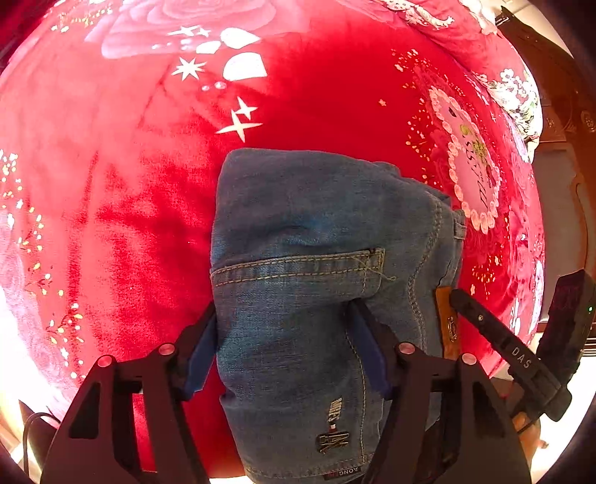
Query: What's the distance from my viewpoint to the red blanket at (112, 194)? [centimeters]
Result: 10.5 cm
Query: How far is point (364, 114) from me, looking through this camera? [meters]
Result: 0.169 m
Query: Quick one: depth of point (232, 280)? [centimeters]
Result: 9.7 cm
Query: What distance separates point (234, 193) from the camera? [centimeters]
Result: 10.3 cm
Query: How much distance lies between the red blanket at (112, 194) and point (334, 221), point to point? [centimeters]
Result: 12.7 cm
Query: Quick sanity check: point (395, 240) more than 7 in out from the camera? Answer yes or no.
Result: no
